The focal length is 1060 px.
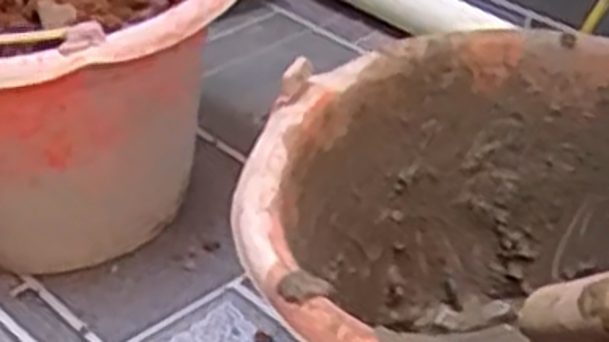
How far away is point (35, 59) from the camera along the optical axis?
62.7 cm

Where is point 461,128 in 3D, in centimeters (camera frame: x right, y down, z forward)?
(9.4, -2.6, 63.5)

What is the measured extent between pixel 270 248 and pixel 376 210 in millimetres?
164

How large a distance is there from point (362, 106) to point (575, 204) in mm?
157

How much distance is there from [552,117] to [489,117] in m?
0.038

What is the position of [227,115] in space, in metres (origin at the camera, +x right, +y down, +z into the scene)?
(-0.064, -0.047, 0.905)

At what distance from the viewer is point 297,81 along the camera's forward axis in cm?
55.8

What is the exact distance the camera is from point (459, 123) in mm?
633

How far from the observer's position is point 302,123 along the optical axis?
55.0 cm

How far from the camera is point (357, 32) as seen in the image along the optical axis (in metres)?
1.042

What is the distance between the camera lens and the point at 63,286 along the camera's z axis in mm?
747

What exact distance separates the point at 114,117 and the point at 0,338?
0.521ft

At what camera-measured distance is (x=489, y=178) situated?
647mm

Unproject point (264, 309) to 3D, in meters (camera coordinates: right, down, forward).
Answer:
(-0.026, 0.092, 0.707)

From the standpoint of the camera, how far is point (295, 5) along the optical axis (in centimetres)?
109.7

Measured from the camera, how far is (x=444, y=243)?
0.656 meters

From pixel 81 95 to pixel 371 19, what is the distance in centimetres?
44.3

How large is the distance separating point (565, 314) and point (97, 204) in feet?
1.229
